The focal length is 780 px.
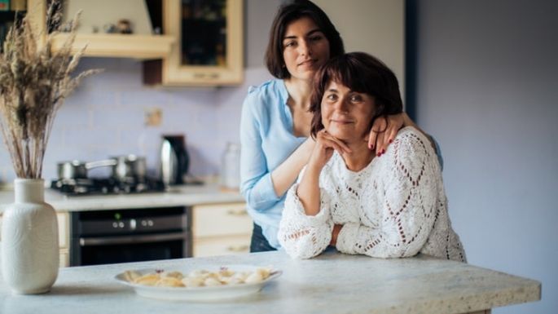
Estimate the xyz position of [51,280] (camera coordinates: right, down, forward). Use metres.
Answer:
(-0.51, 0.28, 1.77)

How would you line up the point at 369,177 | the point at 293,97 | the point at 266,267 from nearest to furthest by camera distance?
the point at 266,267 < the point at 369,177 < the point at 293,97

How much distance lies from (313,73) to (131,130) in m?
2.16

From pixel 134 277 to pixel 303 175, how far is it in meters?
0.63

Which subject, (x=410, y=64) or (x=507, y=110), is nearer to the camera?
(x=507, y=110)

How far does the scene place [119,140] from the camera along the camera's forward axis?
452cm

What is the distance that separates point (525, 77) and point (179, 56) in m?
1.87

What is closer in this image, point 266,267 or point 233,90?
point 266,267

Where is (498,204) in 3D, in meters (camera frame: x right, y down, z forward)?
(0.97, 0.21, 3.47)

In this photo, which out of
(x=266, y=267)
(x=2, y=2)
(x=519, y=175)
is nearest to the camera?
(x=266, y=267)

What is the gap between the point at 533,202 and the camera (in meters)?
3.26

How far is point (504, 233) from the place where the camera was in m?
3.43

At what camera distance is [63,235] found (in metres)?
3.70

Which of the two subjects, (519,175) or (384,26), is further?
(384,26)

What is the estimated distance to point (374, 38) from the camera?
397cm

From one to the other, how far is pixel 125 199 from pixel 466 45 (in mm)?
1804

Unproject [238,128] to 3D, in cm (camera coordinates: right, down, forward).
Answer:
(-23, -16, 443)

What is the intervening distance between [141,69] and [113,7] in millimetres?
511

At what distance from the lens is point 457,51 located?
3729 millimetres

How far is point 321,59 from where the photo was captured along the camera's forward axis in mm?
2635

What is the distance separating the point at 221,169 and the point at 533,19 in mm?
2107

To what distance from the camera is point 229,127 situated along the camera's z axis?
180 inches

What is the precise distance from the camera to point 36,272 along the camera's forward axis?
1735 mm
